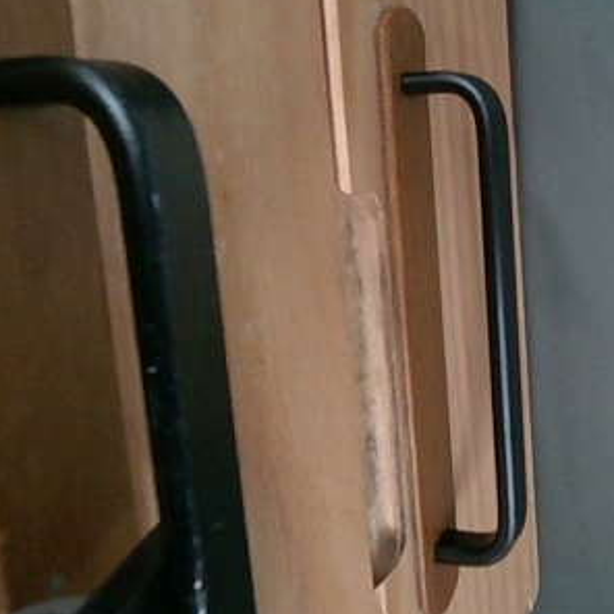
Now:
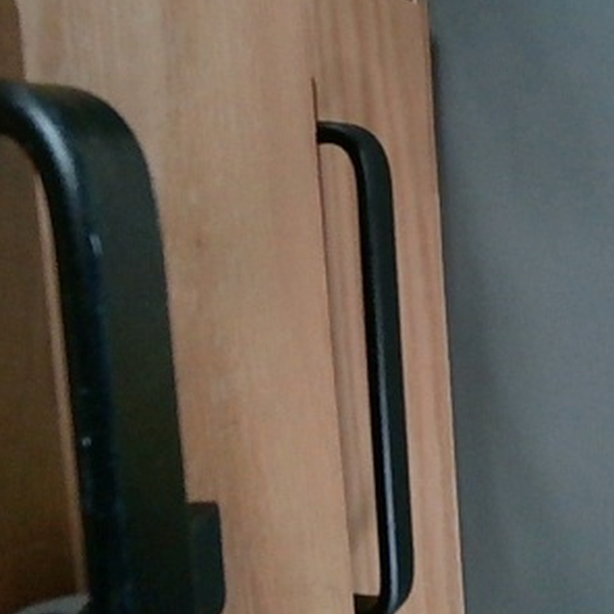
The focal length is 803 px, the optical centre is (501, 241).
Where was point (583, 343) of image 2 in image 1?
out of view
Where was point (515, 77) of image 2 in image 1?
[594, 27]
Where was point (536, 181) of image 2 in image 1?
out of view
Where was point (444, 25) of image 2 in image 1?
out of view
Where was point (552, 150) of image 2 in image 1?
out of view
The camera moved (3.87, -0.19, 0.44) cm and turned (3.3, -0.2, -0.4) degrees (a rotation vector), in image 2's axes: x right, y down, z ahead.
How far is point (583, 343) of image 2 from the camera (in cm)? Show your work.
Same point in image 1: out of view, so can't triangulate
Depth ~ 37.3 cm
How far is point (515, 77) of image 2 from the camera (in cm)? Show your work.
Same point in image 1: (594, 27)
Lens distortion: small
With the camera's turn undone = (594, 27) rotated by (-3.3, 0.2, 0.4) degrees = (597, 76)
Disparity in x = 597 - 515 = 82 px
Pixels from centre = 597 - 501 = 96 px
Depth = (focal length * move right - pixels from centre * move ahead) / disparity = (803 * 3.87 - 96 * 0.44) / 82 = (3107.61 - 42.24) / 82 = 3065.37 / 82 = 37.4 cm
